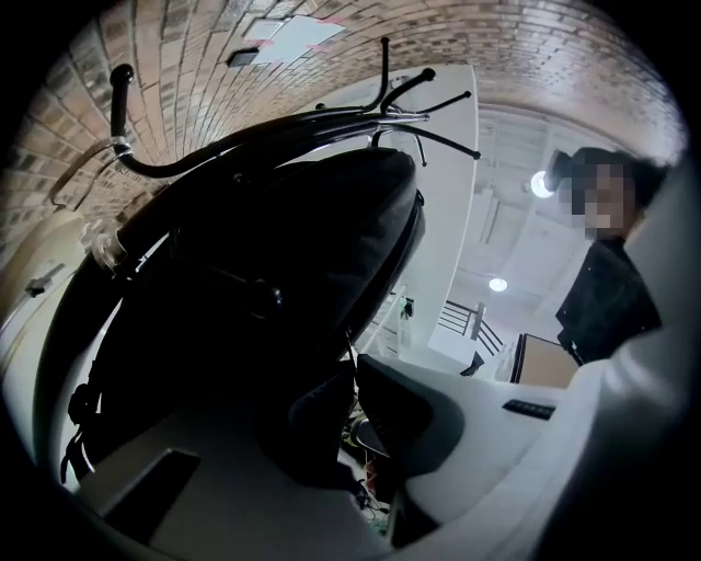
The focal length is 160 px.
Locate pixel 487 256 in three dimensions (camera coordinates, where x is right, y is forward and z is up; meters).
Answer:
(3.427, 3.473, 0.552)

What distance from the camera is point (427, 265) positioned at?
2040 mm

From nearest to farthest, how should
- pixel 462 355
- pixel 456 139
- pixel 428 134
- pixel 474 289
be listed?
1. pixel 428 134
2. pixel 456 139
3. pixel 462 355
4. pixel 474 289

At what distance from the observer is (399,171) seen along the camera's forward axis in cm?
13.3

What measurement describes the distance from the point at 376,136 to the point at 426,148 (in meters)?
1.439

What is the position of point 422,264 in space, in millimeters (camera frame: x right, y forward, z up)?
(933, 2103, 189)

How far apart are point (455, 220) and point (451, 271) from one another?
640mm

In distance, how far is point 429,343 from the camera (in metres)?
3.248

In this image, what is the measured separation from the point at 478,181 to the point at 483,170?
26.3cm

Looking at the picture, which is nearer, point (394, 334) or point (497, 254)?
point (394, 334)

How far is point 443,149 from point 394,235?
158.2 centimetres

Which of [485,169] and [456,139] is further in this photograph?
[485,169]

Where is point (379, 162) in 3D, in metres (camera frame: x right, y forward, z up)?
(0.024, 0.128, 0.103)

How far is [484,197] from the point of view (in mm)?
2801

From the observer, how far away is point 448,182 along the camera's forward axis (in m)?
1.221

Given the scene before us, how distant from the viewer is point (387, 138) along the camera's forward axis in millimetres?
1395

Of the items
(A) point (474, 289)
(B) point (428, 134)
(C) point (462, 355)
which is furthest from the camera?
(A) point (474, 289)

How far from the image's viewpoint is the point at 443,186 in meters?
1.289

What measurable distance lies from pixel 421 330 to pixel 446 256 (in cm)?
189.7

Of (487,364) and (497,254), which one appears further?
(497,254)

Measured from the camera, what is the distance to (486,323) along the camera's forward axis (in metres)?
3.172

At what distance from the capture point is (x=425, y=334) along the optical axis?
3.079 m
